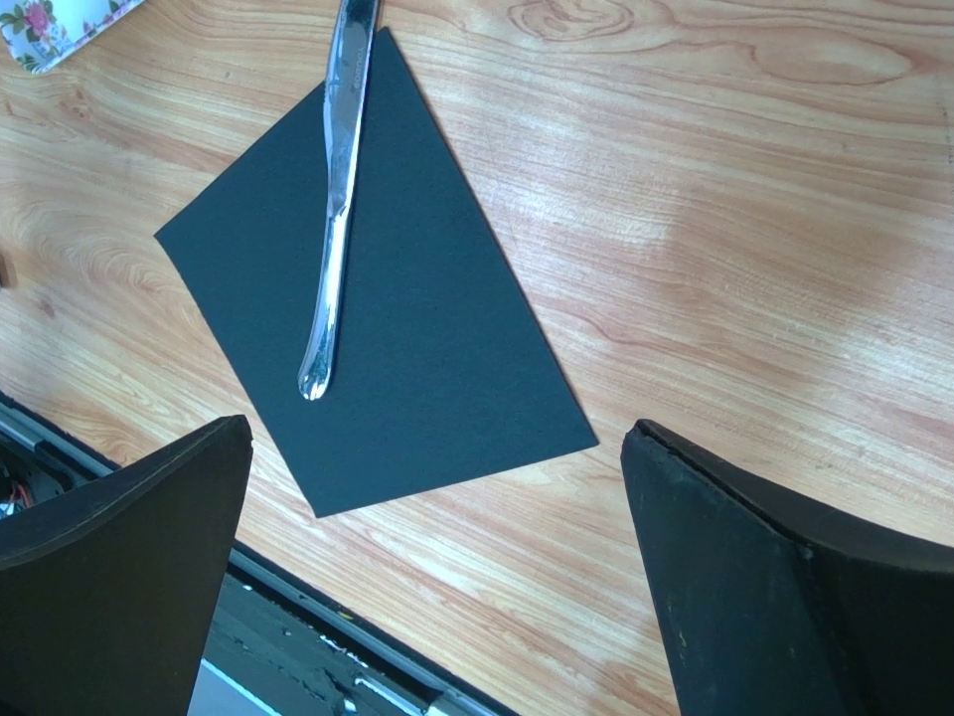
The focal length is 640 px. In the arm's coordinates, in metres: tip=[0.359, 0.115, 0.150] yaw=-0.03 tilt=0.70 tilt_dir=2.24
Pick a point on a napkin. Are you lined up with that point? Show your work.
Napkin: pixel (420, 342)
Going straight down, the gripper lands at: (595, 290)
Error right in the picture ≈ -0.085 m
Error up in the picture ≈ -0.038 m
Picture right, in the arm's axes = (cos(yaw), sin(yaw)) = (cos(-0.03), sin(-0.03)) = (1.000, -0.030)
Picture up, in the arm's axes = (-sin(yaw), cos(yaw)) = (0.030, 1.000)
Move = error right × picture right + error up × picture up = -0.085 × (1.000, -0.030) + (-0.038) × (0.030, 1.000) = (-0.086, -0.035) m
Goal = tip + move = (0.359, 0.115) + (-0.086, -0.035) = (0.273, 0.080) m
Length of the move = √((-0.086)² + (-0.035)²) = 0.093 m
Lined up (within 0.02 m)? 0.093 ≥ 0.02, so no
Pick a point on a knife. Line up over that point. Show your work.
Knife: pixel (334, 224)
Going straight down, the gripper lands at: (595, 290)
Error right in the picture ≈ -0.129 m
Error up in the picture ≈ 0.018 m
Picture right, in the arm's axes = (cos(yaw), sin(yaw)) = (cos(-0.03), sin(-0.03)) = (1.000, -0.030)
Picture up, in the arm's axes = (-sin(yaw), cos(yaw)) = (0.030, 1.000)
Move = error right × picture right + error up × picture up = -0.129 × (1.000, -0.030) + 0.018 × (0.030, 1.000) = (-0.128, 0.022) m
Goal = tip + move = (0.359, 0.115) + (-0.128, 0.022) = (0.231, 0.137) m
Length of the move = √((-0.128)² + 0.022²) = 0.130 m
Lined up to begin with (within 0.02 m)? 0.130 ≥ 0.02, so no
